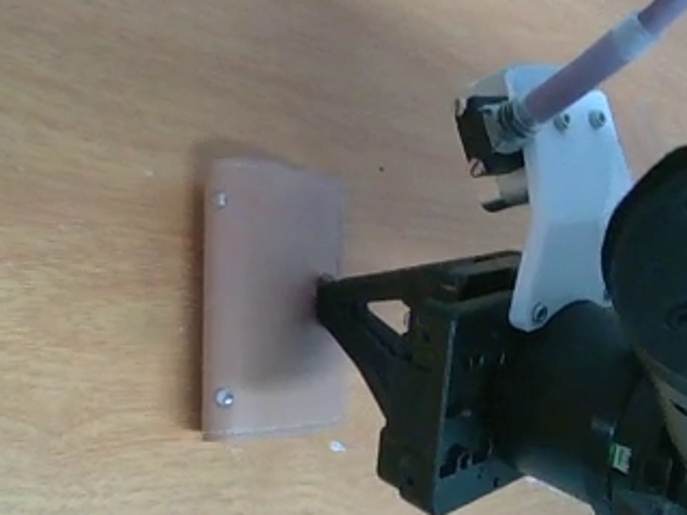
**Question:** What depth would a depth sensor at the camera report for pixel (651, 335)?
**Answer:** Roughly 15.5 cm

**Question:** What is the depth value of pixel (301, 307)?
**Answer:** Roughly 33.9 cm

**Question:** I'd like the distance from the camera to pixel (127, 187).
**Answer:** Roughly 30.5 cm

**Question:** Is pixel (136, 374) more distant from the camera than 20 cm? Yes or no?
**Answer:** Yes

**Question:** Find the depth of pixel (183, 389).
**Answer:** Roughly 31.4 cm

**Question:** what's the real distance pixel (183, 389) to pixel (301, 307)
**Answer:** Roughly 5.8 cm

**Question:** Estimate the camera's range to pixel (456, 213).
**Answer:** Roughly 45.5 cm

